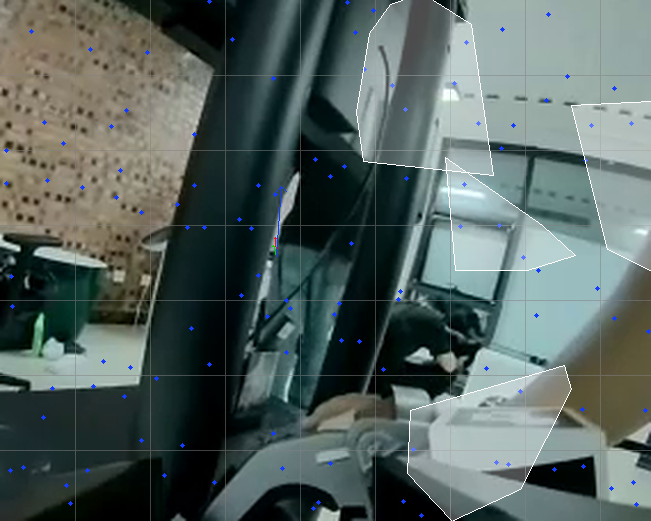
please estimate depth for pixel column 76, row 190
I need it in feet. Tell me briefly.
6.7 ft from the camera.
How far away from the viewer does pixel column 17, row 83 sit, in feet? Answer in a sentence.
I'd estimate 5.1 ft.
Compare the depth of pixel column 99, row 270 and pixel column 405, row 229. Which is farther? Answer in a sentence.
Pixel column 99, row 270 is further away.
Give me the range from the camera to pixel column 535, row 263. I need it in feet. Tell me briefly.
About 11.2 ft.
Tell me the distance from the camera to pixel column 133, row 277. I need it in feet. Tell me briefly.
8.4 ft from the camera.
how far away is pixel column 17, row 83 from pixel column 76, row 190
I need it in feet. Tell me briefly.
Looks like 2.7 ft.
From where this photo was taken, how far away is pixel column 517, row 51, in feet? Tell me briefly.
8.3 ft or so.
